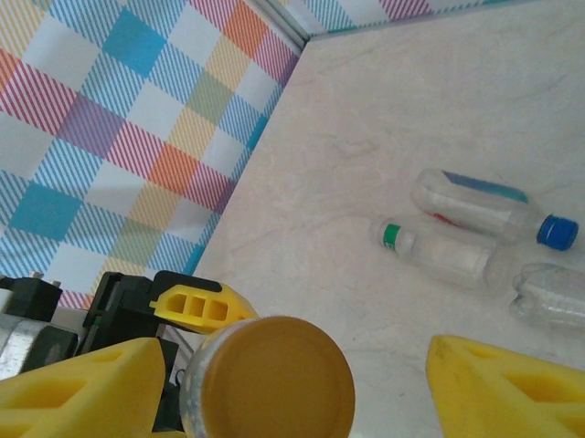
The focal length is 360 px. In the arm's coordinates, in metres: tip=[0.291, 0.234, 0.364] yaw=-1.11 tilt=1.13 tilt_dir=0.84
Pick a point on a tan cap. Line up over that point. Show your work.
Tan cap: pixel (273, 379)
Going straight down, the gripper lands at: (293, 355)
Gap right in the image: about -0.004 m
Gap up in the image: about -0.006 m
Image right, in the arm's axes = (cos(yaw), sin(yaw)) = (cos(-1.11), sin(-1.11)) = (0.445, -0.896)
Image up, in the arm's axes = (-sin(yaw), cos(yaw)) = (0.896, 0.445)
Move = gap right * image right + gap up * image up = -0.004 * (0.445, -0.896) + (-0.006) * (0.896, 0.445) = (-0.007, 0.001) m
Target = tip + move = (0.291, 0.234) + (-0.007, 0.001) = (0.284, 0.235) m
Length of the move = sqrt((-0.007)^2 + 0.001^2) = 0.007 m
Lined up already (within 0.02 m)? 0.007 < 0.02, so yes
